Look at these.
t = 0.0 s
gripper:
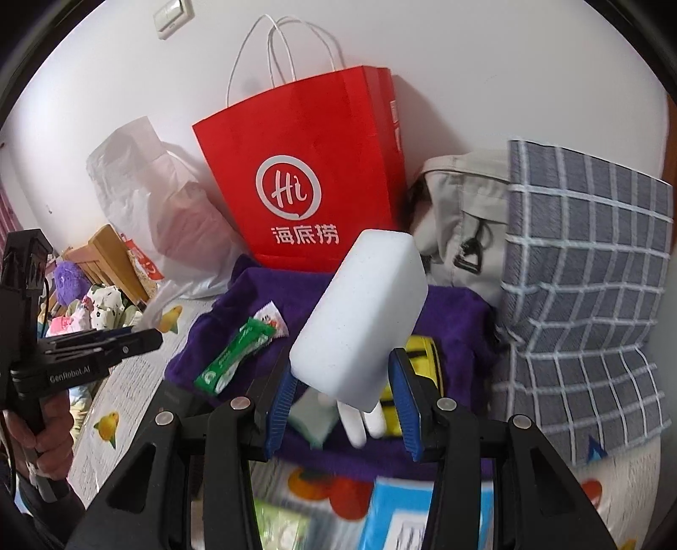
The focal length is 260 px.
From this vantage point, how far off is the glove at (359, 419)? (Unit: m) ~0.195 m
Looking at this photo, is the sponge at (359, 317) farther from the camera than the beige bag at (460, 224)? no
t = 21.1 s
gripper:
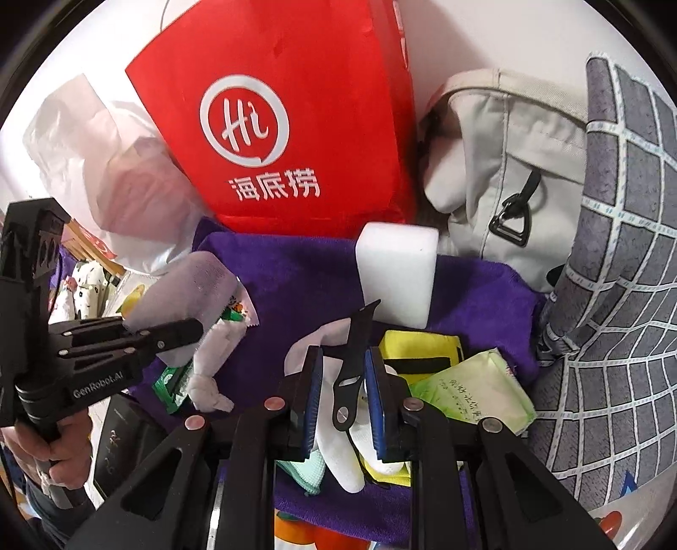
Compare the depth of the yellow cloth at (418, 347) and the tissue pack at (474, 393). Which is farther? the yellow cloth
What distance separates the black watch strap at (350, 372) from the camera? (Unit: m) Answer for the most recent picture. ~0.162 m
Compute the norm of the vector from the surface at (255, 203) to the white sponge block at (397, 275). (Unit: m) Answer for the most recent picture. ~0.161 m
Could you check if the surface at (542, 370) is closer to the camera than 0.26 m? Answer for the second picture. yes
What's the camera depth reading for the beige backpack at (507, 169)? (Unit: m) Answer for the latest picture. ~0.145 m
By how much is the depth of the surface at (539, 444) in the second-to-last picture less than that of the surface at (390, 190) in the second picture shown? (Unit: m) 0.140 m
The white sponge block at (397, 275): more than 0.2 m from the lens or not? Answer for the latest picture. no
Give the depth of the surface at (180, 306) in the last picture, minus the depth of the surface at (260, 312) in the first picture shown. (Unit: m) -0.188 m
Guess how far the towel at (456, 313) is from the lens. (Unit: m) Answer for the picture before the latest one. ~0.260 m
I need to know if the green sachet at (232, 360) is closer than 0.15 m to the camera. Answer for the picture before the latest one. no
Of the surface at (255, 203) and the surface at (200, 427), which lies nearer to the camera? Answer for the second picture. the surface at (200, 427)
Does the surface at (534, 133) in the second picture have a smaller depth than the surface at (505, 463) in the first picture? no
